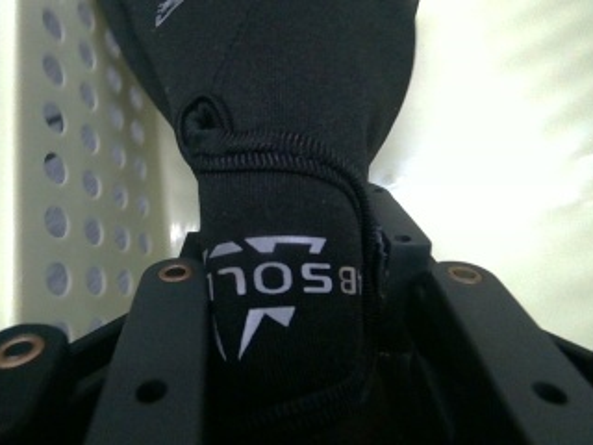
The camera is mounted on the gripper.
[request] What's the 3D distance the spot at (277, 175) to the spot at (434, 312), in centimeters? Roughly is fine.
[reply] 4 cm.
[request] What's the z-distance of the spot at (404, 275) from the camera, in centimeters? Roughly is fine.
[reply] 8 cm.
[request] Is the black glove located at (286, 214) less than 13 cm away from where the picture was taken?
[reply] Yes.
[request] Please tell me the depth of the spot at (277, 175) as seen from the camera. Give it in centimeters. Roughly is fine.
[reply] 7 cm.
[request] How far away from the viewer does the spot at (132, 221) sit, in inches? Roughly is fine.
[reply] 6 in.
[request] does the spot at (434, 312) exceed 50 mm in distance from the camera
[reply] Yes.
